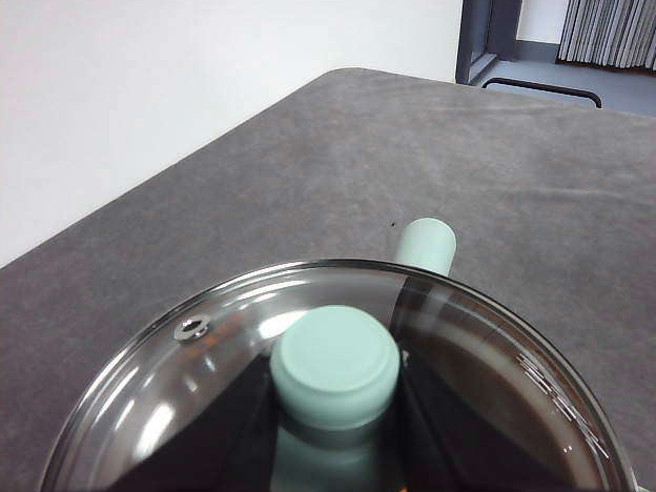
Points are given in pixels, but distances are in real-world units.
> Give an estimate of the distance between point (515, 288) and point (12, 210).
about 45.7 centimetres
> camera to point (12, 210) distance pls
about 44.9 centimetres
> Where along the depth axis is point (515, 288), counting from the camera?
about 39.5 centimetres
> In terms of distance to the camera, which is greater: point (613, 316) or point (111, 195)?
point (111, 195)
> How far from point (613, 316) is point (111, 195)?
about 50.1 centimetres
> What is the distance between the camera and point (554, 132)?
about 60.2 centimetres
